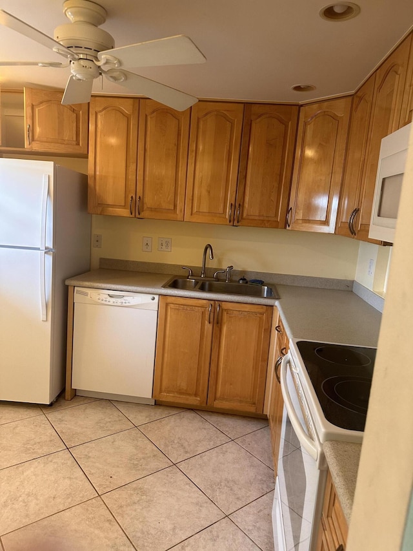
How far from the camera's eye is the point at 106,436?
7.61ft

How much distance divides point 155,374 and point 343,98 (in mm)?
2210

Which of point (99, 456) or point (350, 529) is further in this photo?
point (99, 456)

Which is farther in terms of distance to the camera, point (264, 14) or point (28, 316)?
point (28, 316)

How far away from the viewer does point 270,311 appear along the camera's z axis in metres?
2.49

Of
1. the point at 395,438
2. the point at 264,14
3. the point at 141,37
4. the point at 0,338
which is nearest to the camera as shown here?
the point at 395,438

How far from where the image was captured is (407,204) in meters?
0.42

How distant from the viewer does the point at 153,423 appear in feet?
8.25

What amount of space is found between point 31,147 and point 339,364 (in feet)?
8.27

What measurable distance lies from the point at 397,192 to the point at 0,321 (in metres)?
2.45

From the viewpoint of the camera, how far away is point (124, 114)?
2.67 meters

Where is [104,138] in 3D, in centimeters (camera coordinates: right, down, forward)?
(-73, -99, 270)

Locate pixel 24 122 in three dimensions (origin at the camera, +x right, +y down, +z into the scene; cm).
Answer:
(-132, -111, 271)

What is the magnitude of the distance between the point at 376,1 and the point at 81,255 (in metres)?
2.40

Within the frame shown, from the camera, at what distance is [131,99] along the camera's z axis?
264cm

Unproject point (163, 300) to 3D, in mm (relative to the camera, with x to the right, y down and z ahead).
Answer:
(-294, 173, 2561)

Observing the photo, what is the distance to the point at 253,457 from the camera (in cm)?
224

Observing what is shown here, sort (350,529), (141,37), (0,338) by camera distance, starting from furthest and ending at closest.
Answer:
(0,338)
(141,37)
(350,529)

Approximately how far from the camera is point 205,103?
8.55 feet

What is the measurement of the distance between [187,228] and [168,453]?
1649 mm

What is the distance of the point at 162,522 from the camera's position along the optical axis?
172 cm

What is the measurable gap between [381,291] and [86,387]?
215cm

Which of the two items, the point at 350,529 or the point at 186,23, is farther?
the point at 186,23
